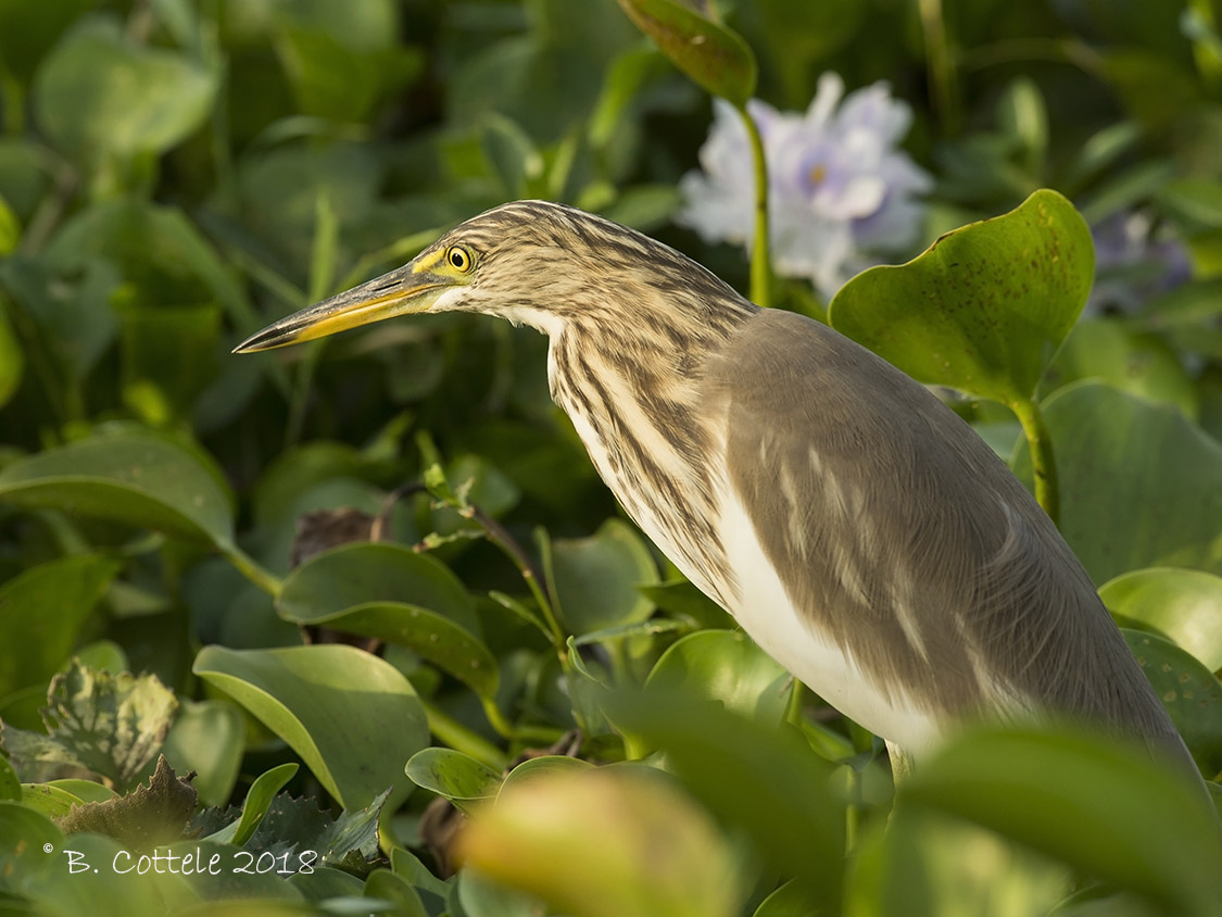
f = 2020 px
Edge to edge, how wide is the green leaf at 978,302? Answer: About 6.5 centimeters.
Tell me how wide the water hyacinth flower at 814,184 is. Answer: About 7.9 centimeters.
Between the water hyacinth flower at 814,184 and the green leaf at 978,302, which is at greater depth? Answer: The water hyacinth flower.
